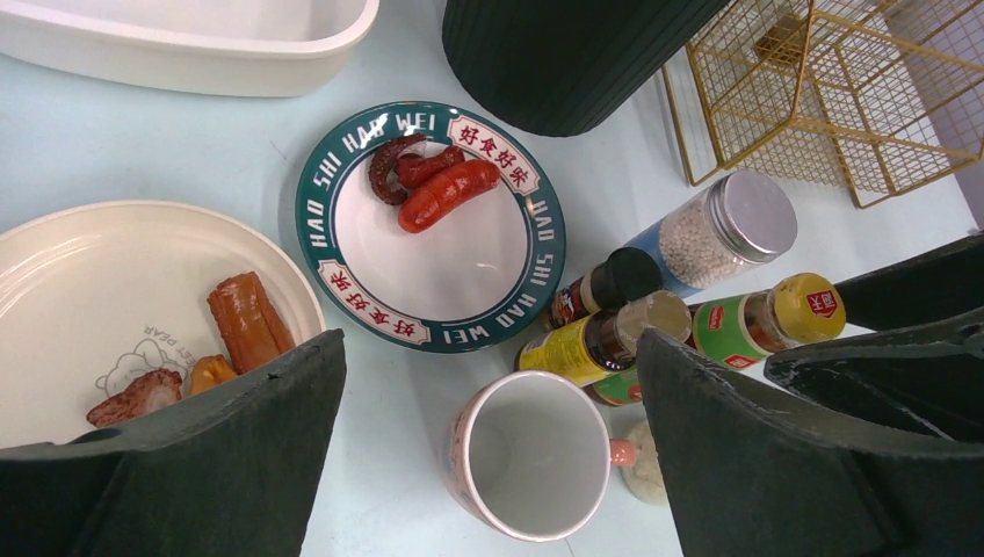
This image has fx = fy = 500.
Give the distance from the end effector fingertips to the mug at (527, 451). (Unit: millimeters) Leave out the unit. 191
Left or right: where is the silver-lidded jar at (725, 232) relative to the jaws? right
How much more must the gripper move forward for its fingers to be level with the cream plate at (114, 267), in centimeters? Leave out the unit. 11.3
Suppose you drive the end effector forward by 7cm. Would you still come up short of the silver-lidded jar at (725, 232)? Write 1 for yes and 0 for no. 1
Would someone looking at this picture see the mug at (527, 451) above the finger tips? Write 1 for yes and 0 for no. 0
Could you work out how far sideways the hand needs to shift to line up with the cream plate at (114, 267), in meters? 0.224 to the left
